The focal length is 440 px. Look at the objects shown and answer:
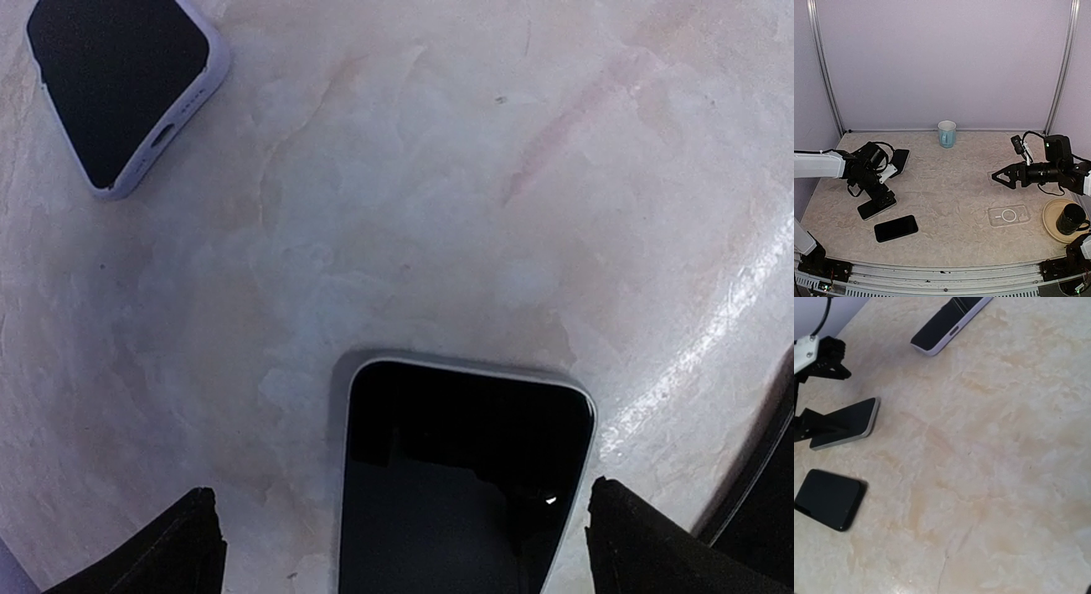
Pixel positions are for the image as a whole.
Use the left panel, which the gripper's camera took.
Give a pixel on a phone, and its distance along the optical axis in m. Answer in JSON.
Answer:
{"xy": [466, 471], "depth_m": 0.118}

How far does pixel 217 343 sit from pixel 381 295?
0.061 metres

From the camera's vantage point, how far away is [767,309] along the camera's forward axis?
10.5 centimetres

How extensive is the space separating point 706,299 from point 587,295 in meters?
0.040

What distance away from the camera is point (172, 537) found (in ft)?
0.234

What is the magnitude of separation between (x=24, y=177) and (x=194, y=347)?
0.464 feet

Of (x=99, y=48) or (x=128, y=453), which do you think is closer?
(x=99, y=48)

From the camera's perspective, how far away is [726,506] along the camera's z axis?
0.107 meters

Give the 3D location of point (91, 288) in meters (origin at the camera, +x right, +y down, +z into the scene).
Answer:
(-0.128, -0.004, 0.152)

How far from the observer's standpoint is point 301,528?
0.143 m

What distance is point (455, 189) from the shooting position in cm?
12.1

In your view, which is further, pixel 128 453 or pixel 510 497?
pixel 128 453

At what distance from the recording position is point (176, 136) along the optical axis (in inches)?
5.40

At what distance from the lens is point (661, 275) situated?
0.112 metres

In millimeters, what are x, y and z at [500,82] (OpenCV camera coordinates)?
(30, -63, 115)

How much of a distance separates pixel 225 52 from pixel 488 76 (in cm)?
8.7

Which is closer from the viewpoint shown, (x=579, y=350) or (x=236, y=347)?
(x=579, y=350)

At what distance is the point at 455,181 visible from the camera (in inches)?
4.76
